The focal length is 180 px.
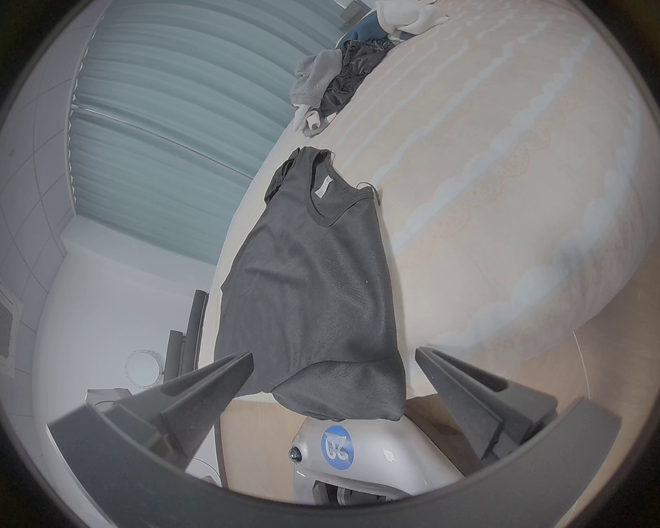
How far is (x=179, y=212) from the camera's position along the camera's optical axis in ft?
5.559

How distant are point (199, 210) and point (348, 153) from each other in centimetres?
225.0

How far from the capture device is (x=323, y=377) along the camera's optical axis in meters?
0.129

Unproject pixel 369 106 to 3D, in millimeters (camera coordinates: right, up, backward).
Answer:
(66, 261, -231)

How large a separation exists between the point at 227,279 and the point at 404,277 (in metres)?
0.637

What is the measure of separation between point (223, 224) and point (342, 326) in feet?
7.877

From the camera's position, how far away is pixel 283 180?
41.1 centimetres

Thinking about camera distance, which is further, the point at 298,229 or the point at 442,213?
the point at 298,229

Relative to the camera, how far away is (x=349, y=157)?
22.1 cm

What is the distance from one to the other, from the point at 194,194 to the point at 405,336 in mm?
2294

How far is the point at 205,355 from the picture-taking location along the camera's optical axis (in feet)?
2.246

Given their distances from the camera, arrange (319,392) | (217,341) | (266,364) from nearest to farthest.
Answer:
(319,392) < (266,364) < (217,341)

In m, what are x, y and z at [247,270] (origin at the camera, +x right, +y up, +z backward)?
(-0.198, -0.014, -0.405)

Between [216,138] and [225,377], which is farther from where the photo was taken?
[216,138]

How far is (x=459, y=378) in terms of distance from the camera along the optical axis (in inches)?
2.04

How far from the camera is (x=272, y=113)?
1.199 metres

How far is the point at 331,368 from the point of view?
127 millimetres

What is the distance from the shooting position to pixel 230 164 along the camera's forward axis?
4.819ft

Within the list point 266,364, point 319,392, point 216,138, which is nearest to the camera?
point 319,392

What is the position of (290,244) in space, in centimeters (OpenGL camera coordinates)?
(-5.8, 2.9, -25.8)

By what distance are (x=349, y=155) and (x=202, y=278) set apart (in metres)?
2.903

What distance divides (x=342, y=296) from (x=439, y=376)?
9.4 cm

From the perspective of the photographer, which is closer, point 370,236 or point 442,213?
point 442,213
